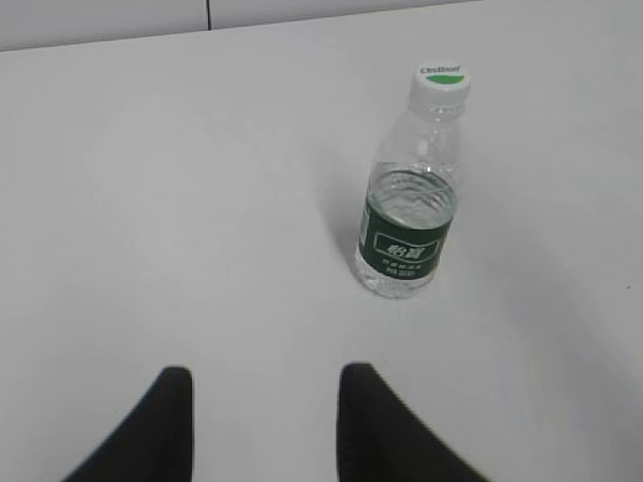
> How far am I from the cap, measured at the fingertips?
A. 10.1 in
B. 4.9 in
A. 10.1 in
